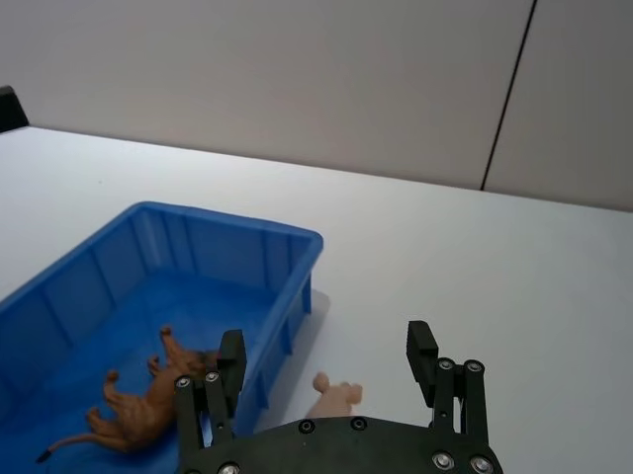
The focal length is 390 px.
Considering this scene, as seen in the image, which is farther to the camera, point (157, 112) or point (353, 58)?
point (157, 112)

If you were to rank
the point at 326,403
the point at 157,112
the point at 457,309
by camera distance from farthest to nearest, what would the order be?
1. the point at 157,112
2. the point at 457,309
3. the point at 326,403

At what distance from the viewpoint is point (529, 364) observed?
0.30 m

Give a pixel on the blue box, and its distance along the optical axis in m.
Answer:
[224, 247], 0.345 m

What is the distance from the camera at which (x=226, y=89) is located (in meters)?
0.56

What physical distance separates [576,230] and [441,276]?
0.20 metres

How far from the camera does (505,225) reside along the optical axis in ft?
1.51

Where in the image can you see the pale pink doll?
(331, 398)

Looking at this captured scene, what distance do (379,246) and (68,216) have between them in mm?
371

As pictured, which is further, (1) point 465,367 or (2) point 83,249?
(2) point 83,249

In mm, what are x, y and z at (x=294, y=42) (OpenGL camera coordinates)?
(-27, 252, -500)

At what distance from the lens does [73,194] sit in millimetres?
507

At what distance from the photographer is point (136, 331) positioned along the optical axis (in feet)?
1.05

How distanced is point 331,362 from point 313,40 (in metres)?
0.40

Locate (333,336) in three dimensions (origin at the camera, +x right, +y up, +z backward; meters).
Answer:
(0.016, -0.082, -0.324)

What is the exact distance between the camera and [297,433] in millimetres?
110

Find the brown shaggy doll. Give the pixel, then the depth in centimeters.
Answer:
[148,404], 24.5 centimeters

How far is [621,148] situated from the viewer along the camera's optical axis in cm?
45.6

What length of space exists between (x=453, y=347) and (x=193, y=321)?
218mm

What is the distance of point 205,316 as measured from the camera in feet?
1.10
